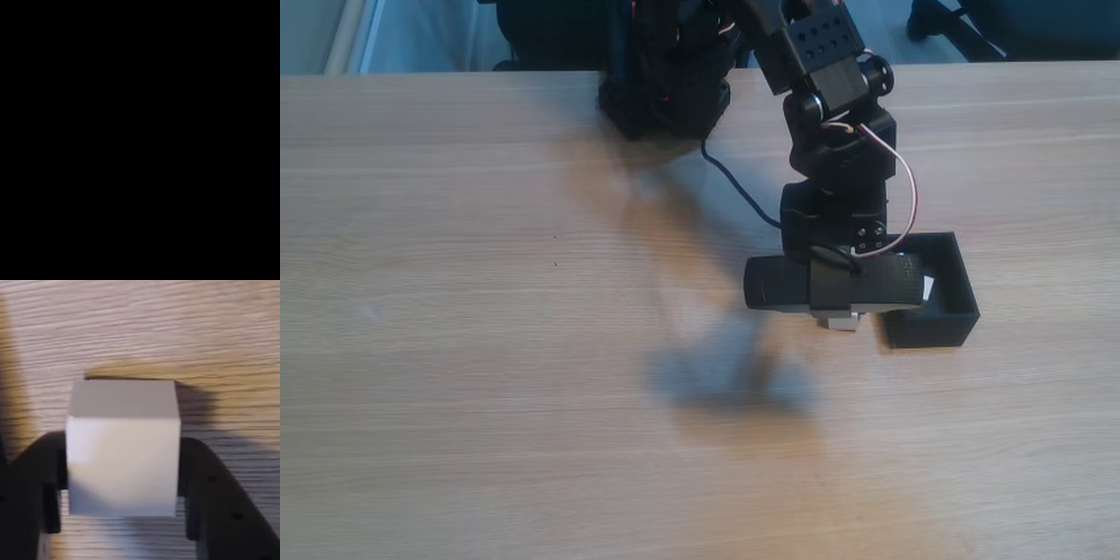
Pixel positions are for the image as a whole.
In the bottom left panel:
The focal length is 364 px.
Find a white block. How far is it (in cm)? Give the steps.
Pixel: (124, 446)
Edge pixels: (65, 448), (179, 448)
Apparent span = 179 - 65 = 114 px
Real span ≈ 3.6 cm
Distance = focal length * real span / apparent span = 364 * 3.6 / 114 = 11.5 cm
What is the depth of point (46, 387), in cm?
14.9
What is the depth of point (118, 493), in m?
0.119
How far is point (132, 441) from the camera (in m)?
0.114
